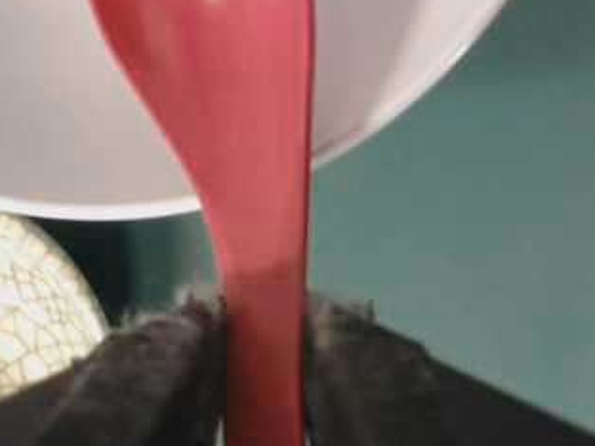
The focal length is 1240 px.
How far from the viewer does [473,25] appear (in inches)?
6.56

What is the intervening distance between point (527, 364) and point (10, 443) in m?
0.18

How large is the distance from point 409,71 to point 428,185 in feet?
0.24

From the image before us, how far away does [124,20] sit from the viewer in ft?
0.58

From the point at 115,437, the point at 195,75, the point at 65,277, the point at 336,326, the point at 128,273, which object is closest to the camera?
the point at 115,437

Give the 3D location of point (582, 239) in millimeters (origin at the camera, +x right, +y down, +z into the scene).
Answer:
(56, 3, 247)

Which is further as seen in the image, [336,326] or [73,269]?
[73,269]

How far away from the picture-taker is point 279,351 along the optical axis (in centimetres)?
13.8

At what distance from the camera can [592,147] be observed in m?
0.24

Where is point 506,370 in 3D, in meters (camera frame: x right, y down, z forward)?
(0.044, 0.031, 0.264)

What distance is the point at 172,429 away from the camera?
0.357 feet

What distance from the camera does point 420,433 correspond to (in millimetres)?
100

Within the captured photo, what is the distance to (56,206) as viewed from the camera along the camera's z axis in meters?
0.19

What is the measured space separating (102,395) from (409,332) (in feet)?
0.52

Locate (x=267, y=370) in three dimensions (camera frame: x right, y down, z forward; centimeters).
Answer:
(-0.3, 1.6, 13.7)

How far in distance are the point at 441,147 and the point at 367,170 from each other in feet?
0.05

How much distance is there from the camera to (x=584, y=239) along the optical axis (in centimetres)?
24.7

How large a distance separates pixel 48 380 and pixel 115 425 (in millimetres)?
15

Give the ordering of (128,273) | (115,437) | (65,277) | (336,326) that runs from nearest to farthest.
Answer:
(115,437) → (336,326) → (65,277) → (128,273)

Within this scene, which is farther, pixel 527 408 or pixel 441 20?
pixel 441 20

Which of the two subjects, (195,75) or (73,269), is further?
(73,269)

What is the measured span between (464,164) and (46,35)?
0.09 metres

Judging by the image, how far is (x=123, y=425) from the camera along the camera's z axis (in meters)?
0.10
